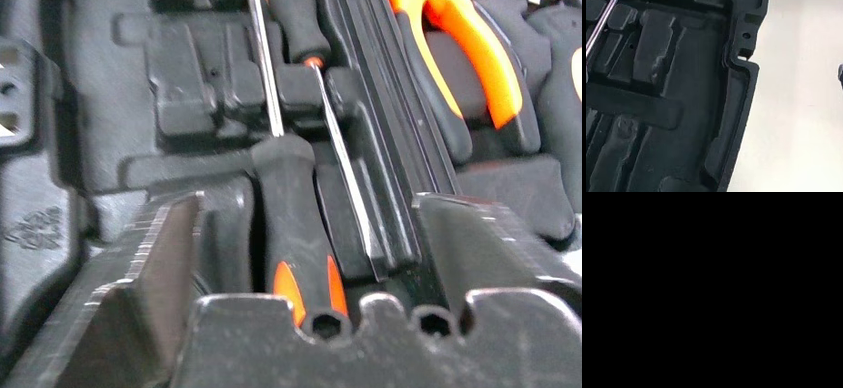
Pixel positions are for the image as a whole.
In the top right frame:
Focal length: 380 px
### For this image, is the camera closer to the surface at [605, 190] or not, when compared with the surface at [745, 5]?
Yes.

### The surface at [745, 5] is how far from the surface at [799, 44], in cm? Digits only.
4.7

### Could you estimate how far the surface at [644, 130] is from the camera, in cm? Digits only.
21.6

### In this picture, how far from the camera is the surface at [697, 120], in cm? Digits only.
22.4

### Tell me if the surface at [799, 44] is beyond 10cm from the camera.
Yes.

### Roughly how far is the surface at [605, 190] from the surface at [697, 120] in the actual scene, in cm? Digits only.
6.4

